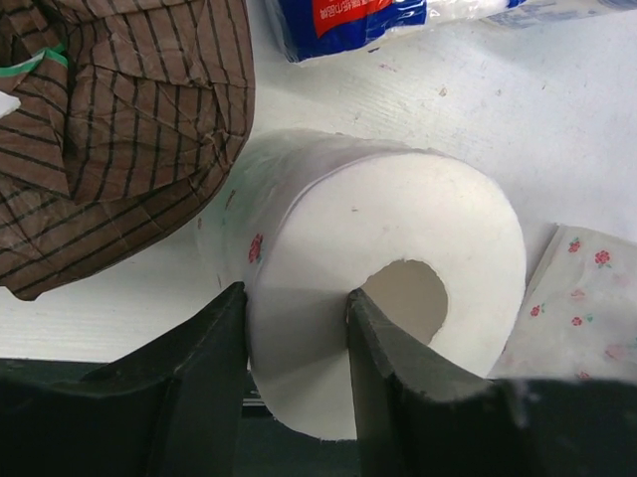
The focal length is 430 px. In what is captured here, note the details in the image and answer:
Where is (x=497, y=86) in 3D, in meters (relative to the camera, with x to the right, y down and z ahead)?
(0.113, -0.096, 0.274)

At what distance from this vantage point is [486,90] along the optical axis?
0.891ft

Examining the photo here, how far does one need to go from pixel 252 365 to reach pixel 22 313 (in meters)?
0.14

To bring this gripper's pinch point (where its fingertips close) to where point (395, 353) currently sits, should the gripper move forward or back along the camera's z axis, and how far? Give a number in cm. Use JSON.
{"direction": "back", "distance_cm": 6.4}

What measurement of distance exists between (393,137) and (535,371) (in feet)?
0.62

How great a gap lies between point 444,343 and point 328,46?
0.375ft

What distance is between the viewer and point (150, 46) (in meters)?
0.10

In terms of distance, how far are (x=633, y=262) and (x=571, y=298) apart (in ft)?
0.14

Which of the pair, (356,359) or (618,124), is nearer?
(356,359)

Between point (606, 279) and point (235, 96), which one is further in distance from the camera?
point (606, 279)

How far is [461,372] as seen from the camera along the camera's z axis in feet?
0.24

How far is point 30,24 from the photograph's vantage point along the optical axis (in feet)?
0.29

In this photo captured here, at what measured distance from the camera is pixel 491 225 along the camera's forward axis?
0.498ft

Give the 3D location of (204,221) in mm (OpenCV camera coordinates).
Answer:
(-57, -9, 214)

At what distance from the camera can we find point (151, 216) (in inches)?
4.04

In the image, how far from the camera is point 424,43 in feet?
0.81

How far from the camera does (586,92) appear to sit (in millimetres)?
305

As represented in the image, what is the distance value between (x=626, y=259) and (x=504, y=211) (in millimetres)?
171

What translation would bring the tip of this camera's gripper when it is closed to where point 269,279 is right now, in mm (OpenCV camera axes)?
(-7, -7, -23)

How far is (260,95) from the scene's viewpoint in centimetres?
22.0

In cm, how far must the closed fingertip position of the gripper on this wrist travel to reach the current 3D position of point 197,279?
10.5

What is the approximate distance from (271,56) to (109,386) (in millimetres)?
191

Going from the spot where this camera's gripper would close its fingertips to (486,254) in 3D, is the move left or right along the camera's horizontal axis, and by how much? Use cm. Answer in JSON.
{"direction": "right", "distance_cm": 6.7}

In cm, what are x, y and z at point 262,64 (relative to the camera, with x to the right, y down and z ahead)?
(-2.8, -8.7, 21.5)

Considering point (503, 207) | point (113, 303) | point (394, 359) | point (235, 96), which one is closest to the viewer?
point (394, 359)

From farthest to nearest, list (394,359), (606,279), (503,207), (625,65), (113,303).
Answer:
(625,65) → (606,279) → (113,303) → (503,207) → (394,359)

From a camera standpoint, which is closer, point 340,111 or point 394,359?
point 394,359
